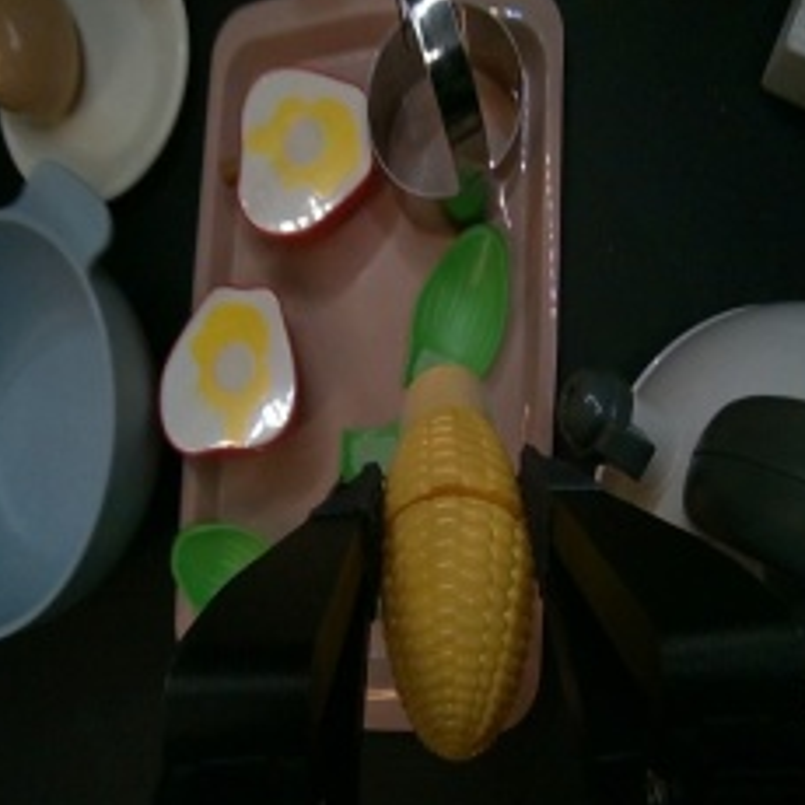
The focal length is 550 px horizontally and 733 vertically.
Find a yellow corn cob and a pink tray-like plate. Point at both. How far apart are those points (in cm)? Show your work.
Yellow corn cob: at (460, 593), depth ≈ 11.1 cm
Pink tray-like plate: at (348, 295), depth ≈ 24.0 cm
Gap across the image ≈ 8.0 cm
Depth gap = 24.0 - 11.1 = 12.9 cm
Straight-line distance = √(gap across the image² + depth gap²) = √(8.0² + 12.9²) = 15.2 cm
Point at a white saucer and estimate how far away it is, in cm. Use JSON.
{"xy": [134, 43], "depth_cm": 26.0}
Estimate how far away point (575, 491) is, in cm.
11.5
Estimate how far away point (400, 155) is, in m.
0.24
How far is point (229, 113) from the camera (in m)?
0.25
